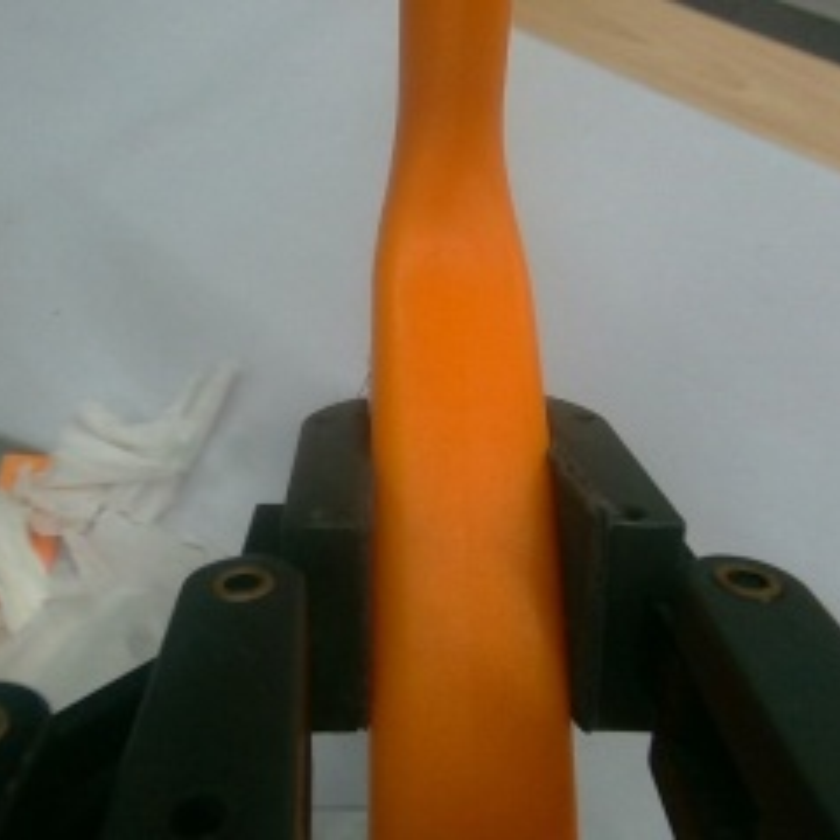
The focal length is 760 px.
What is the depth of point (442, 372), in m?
0.095
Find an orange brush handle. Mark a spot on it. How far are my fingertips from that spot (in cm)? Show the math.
Where the fingertips would meet: pixel (440, 463), depth ~ 11.2 cm
Orange brush handle: pixel (470, 736), depth ~ 7.7 cm
Ahead = object depth - fingertip depth = 7.7 - 11.2 = -3.5 cm
Right of the fingertips ~ 0.0 cm
Down from the fingertips ~ 2.6 cm
Straight-line distance = sqrt(ahead**2 + right**2 + down**2) = sqrt((-3.5)**2 + 0.0**2 + 2.6**2) = 4.4 cm
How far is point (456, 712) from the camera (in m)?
0.078
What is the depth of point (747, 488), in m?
0.186
